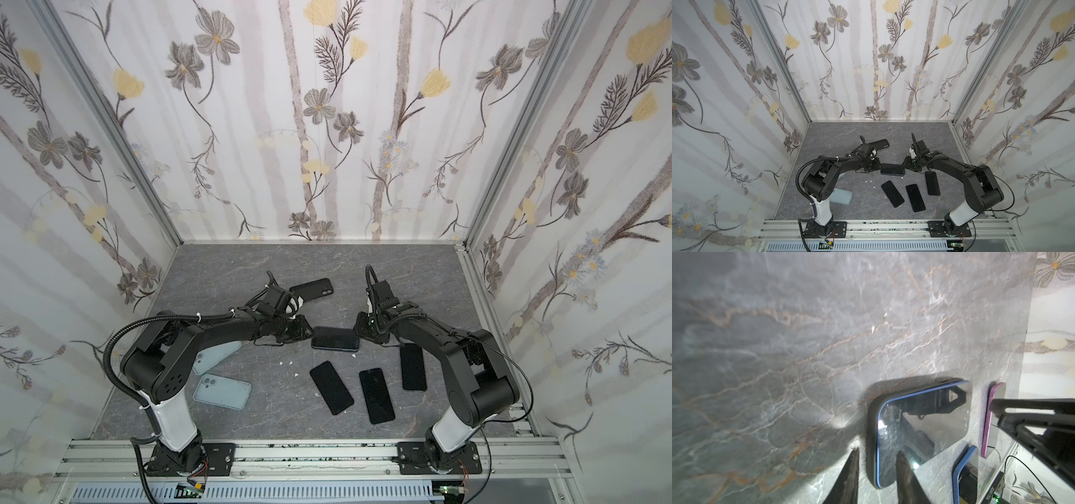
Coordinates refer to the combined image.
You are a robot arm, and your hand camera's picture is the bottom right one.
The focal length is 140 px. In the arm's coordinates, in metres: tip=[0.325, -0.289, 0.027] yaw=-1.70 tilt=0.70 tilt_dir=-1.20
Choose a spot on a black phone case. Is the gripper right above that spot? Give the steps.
Black phone case: at (871, 426)
Going straight down, the gripper lands at: (861, 442)
Offset right in the image: about 0.005 m
Offset up in the image: about 0.014 m
Image right, in the arm's axes = (cos(yaw), sin(yaw)) = (cos(-1.70), sin(-1.70)) = (-0.129, -0.992)
Image up, in the arm's axes = (-sin(yaw), cos(yaw)) = (0.992, -0.129)
Move = offset right * image right + offset up * image up = 0.005 * (-0.129, -0.992) + 0.014 * (0.992, -0.129) = (0.013, -0.007) m
New position = tip + move = (0.325, -0.289) + (0.013, -0.007) = (0.338, -0.296) m
Distance to move = sqrt(0.013^2 + (-0.007)^2) = 0.015 m
Lined up (within 0.02 m)? 0.015 < 0.02, so yes
